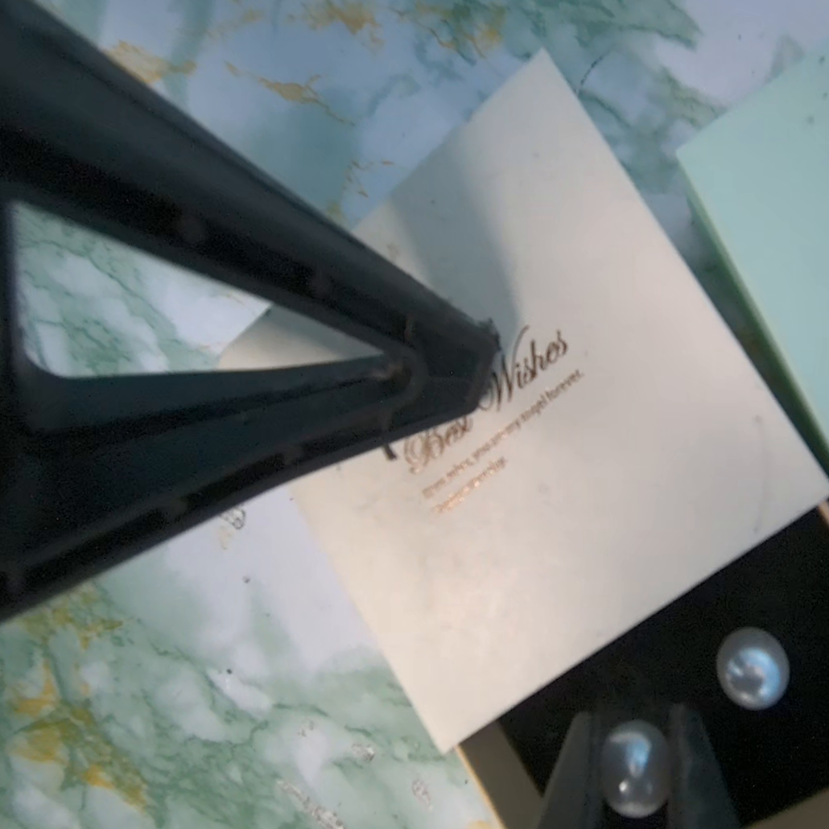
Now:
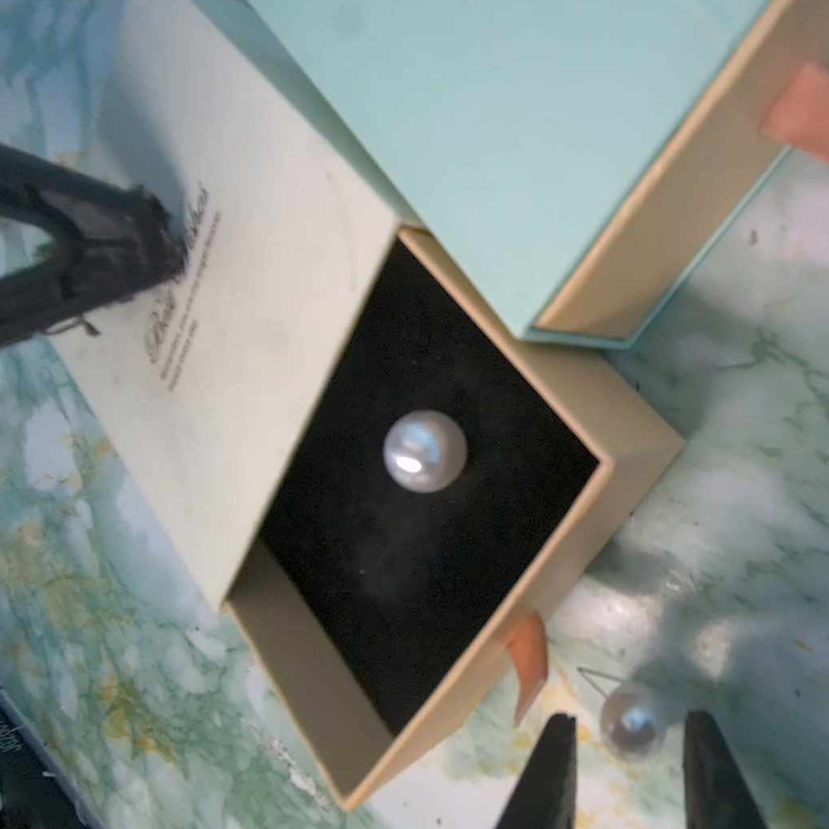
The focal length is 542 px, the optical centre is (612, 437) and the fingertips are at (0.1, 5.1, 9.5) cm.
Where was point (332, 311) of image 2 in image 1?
[721, 537]
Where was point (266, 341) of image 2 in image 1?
[616, 528]
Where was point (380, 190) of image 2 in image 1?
[819, 459]
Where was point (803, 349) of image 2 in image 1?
out of view
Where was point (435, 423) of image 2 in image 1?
[775, 652]
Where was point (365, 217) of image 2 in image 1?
[793, 478]
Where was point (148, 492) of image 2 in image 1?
[360, 598]
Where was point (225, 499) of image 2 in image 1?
[499, 650]
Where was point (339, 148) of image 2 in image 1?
[780, 401]
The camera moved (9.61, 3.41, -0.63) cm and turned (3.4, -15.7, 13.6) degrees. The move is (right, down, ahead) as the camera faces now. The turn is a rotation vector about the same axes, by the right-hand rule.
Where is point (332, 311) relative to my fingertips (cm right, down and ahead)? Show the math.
Same point in image 1: (721, 537)
Lens distortion: small
Corrected for the turn = (721, 537) rotated by (-3.4, 15.7, -13.6) degrees = (918, 532)
Shift in x = 918 - 332 = 586 px
Pixels from centre = 918 - 612 = 306 px
Depth = (focal length · move right - pixels from centre · move ahead) / shift = (542 · 9.61 - 306 · (-0.63)) / 586 = (5208.62 - (-192.78)) / 586 = 5401.4 / 586 = 9.2 cm
Right of the camera = (x - centre x) · depth / focal length = (332 - 612) · 9.2 / 542 = -4.8 cm
Down from the camera = (y - centre y) · depth / focal length = (311 - 437) · 9.2 / 542 = -2.1 cm
From the fingertips = (right, down, depth) - fingertips = (-4.8, -2.1, 9.2) - (0.1, 5.1, 9.5) = (-4.9, -7.2, -0.3) cm
Is that point where the fingertips would close? no
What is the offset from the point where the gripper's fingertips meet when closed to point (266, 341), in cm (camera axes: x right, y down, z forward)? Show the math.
Same point in image 1: (616, 528)
Lens distortion: small
Corrected for the turn = (616, 528) rotated by (-3.4, 15.7, -13.6) degrees = (795, 544)
Shift in x = 795 - 266 = 529 px
Pixels from centre = 795 - 612 = 183 px
Depth = (focal length · move right - pixels from centre · move ahead) / shift = (542 · 9.61 - 183 · (-0.63)) / 529 = (5208.62 - (-115.29)) / 529 = 5323.91 / 529 = 10.1 cm
Right of the camera = (x - centre x) · depth / focal length = (266 - 612) · 10.1 / 542 = -6.4 cm
Down from the camera = (y - centre y) · depth / focal length = (341 - 437) · 10.1 / 542 = -1.8 cm
From the fingertips = (right, down, depth) - fingertips = (-6.4, -1.8, 10.1) - (0.1, 5.1, 9.5) = (-6.5, -6.9, 0.6) cm
Is that point where the fingertips would close? no
